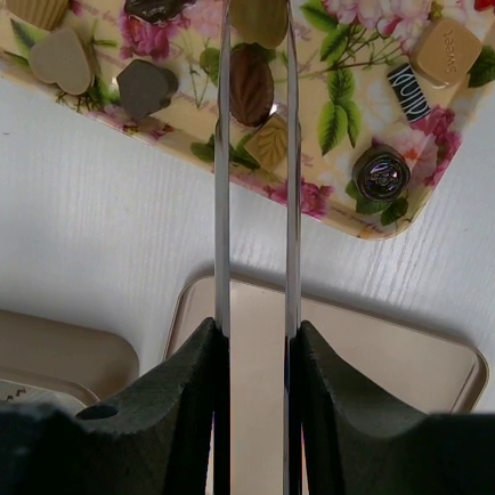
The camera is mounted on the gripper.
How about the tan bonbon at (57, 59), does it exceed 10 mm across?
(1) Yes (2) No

1

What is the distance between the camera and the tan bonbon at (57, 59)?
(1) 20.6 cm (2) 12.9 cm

1

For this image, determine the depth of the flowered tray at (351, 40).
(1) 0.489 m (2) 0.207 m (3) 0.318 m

2

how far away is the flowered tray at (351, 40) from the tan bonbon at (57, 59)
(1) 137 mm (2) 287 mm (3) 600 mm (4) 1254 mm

1

